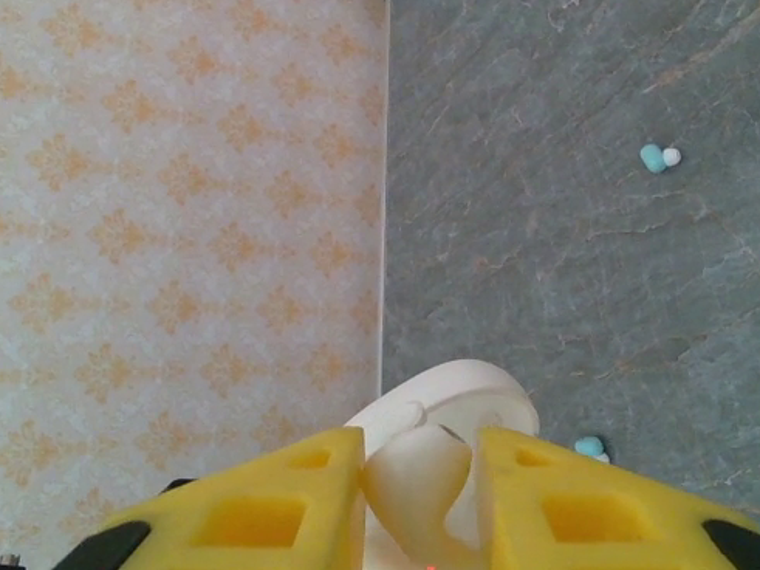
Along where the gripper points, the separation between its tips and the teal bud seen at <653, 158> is 32.5 centimetres.
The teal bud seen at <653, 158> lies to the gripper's right.
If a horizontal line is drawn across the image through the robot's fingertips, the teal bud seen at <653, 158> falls above it.
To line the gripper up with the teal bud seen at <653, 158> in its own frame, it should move 16.0 centimetres right and 6.7 centimetres down.
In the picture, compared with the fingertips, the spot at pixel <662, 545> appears lower.
